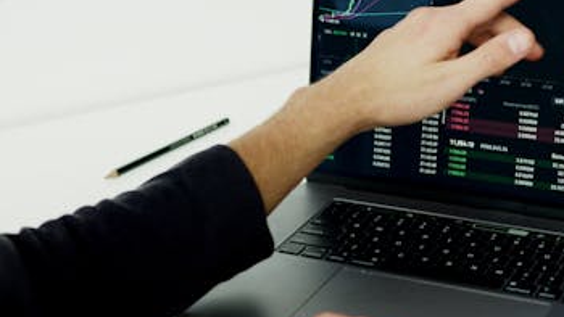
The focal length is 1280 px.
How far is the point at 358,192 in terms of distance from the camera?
4.68ft

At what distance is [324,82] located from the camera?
127 cm

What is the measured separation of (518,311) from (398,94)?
26 centimetres

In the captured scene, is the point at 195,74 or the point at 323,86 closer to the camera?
the point at 323,86

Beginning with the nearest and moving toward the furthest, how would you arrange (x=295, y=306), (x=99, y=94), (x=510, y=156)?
1. (x=295, y=306)
2. (x=510, y=156)
3. (x=99, y=94)

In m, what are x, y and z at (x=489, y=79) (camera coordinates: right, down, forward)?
(0.22, -0.08, 1.35)

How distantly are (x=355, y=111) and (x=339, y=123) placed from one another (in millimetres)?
20

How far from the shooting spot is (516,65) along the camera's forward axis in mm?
1333

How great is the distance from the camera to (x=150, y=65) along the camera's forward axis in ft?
6.09

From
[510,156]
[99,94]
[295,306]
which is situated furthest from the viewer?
[99,94]

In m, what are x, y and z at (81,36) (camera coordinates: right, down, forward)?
(-0.27, -0.17, 1.75)

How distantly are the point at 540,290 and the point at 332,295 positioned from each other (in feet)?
0.61

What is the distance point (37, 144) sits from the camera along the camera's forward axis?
1.61m

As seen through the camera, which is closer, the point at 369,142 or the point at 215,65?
the point at 369,142

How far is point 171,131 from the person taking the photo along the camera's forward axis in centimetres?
165

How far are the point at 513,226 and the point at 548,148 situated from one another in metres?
0.09

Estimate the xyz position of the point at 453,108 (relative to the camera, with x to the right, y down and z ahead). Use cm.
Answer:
(18, -5, 137)

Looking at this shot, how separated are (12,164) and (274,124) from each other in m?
0.43

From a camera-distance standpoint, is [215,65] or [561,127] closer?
[561,127]

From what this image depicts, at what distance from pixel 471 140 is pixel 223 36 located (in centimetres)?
65

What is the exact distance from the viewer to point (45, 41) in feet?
5.56

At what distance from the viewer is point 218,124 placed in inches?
64.6

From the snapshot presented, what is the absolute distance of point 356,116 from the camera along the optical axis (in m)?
1.25
